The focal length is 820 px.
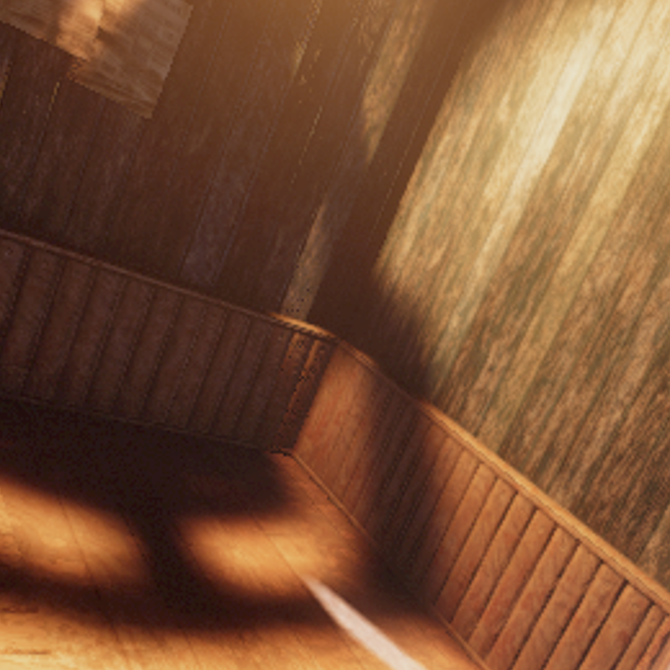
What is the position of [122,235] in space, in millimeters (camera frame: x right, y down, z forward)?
(-1039, -456, 4676)

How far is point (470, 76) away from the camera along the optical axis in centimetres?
502

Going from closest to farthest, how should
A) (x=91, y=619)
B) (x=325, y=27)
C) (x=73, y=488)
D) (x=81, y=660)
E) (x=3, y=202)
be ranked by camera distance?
(x=81, y=660), (x=91, y=619), (x=73, y=488), (x=3, y=202), (x=325, y=27)

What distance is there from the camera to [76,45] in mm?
4314

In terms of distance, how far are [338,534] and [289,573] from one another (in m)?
0.70

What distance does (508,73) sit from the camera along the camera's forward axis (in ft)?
15.5

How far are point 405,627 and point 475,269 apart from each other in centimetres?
194

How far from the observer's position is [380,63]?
195 inches

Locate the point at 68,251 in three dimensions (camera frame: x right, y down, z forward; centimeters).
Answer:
(-127, -36, 455)

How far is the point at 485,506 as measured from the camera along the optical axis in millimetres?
3886

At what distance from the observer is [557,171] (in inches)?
164

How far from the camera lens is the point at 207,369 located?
507 centimetres

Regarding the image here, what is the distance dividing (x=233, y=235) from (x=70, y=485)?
1684 mm

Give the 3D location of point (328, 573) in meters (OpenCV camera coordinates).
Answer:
(-0.02, 1.20, 4.03)

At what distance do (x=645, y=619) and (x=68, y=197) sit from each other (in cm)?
339

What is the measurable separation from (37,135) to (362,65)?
1710 mm

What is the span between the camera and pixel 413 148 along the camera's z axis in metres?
5.20

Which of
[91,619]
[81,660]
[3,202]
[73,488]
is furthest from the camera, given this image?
[3,202]

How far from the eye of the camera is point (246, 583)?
11.9 feet

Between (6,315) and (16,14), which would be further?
(6,315)

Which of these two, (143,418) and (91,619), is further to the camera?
(143,418)

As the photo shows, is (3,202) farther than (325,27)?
No

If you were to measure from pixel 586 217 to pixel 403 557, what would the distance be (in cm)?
197
